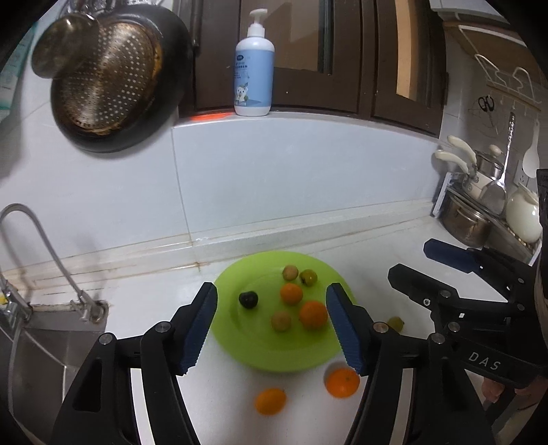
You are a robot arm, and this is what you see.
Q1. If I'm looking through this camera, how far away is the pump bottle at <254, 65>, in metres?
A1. 0.230

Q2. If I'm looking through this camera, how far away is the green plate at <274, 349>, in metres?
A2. 0.242

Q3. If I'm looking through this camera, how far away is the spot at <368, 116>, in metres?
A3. 0.391

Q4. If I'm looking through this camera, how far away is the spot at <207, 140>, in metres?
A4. 0.272

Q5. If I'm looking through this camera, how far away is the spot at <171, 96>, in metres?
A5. 0.202

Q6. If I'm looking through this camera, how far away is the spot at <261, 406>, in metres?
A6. 0.166

